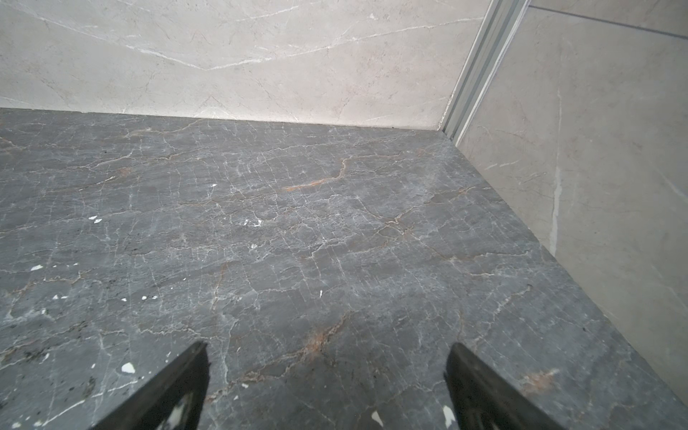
<question>How far does point (435, 379) sit from point (505, 109) (inches)? Tell me briefly.</question>
<answer>About 15.1 inches.</answer>
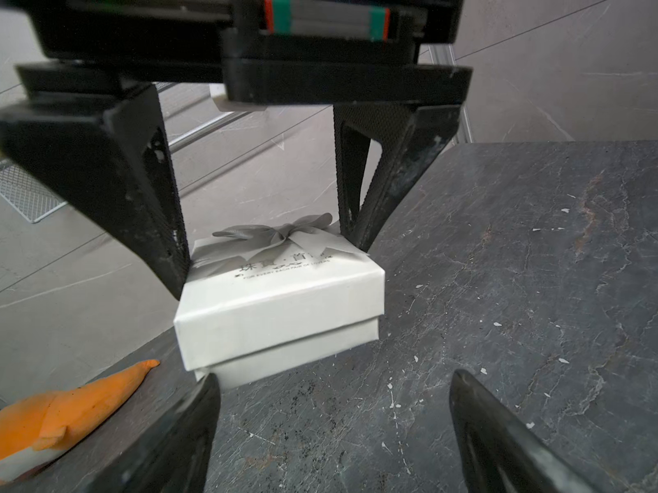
<question>How far does point (91, 98) sit from point (556, 305) (inches)? Tell me briefly.</question>
<answer>About 13.6 inches.</answer>
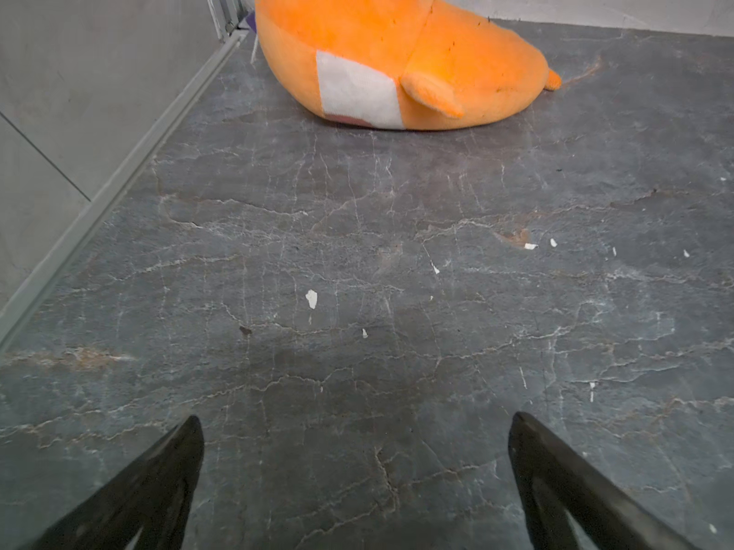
<question>How far does point (362, 198) sit from point (352, 231) (inches)? Tell me briefly.</question>
<answer>About 1.0 inches.</answer>
